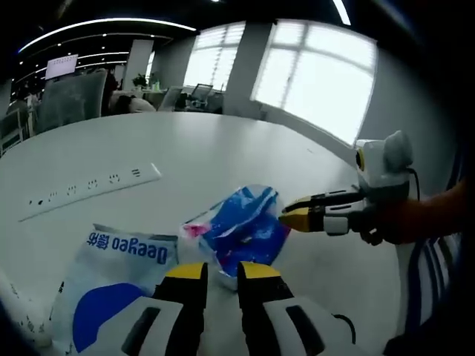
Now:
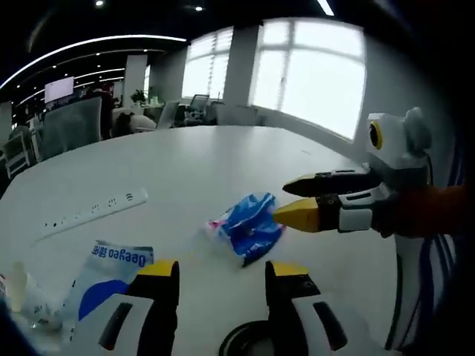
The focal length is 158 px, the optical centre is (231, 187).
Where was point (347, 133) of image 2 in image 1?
[347, 138]
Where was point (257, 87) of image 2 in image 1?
[262, 83]
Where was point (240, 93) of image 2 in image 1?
[244, 86]
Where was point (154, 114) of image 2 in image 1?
[152, 100]
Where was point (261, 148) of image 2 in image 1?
[274, 140]
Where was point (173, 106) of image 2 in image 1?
[175, 93]
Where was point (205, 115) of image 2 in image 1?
[207, 105]
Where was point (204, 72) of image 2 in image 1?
[209, 63]
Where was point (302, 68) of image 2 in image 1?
[310, 70]
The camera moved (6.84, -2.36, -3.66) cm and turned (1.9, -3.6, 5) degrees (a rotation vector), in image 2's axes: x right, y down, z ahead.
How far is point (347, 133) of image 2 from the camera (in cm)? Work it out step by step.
In image 1: (347, 138)
Lens distortion: too large to triangulate
Depth by eye ≈ 150.5 cm
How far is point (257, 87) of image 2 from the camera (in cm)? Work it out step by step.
In image 1: (262, 83)
Lens distortion: too large to triangulate
Depth by eye ≈ 227.4 cm
